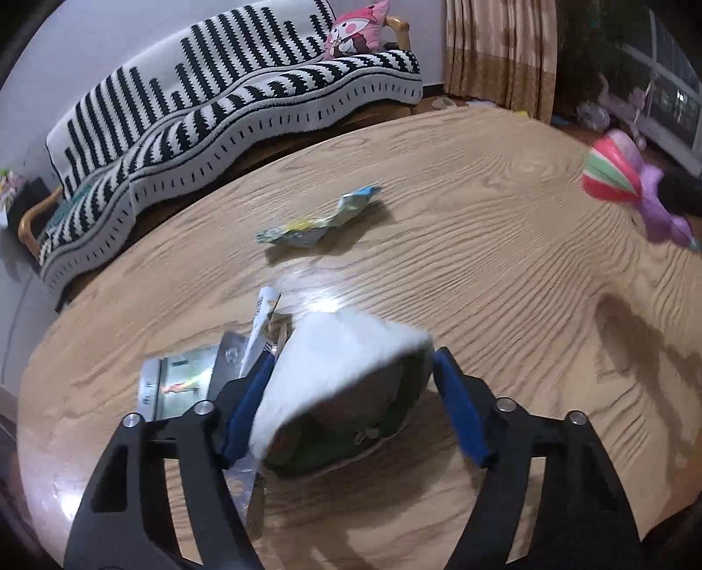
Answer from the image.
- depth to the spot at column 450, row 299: 6.3 in
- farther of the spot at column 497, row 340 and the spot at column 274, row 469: the spot at column 497, row 340
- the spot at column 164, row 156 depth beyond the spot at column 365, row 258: 14.9 in
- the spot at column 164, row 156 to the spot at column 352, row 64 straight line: 26.2 in
